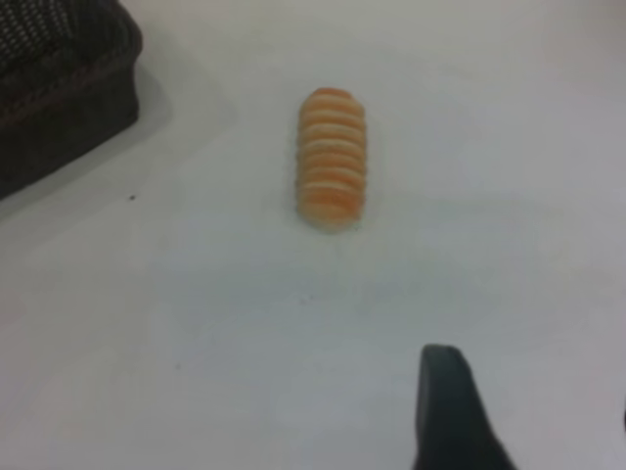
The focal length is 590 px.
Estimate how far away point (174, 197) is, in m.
0.559
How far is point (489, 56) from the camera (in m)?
0.631
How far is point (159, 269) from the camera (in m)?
0.521
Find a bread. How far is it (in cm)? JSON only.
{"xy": [334, 156], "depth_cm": 52.0}
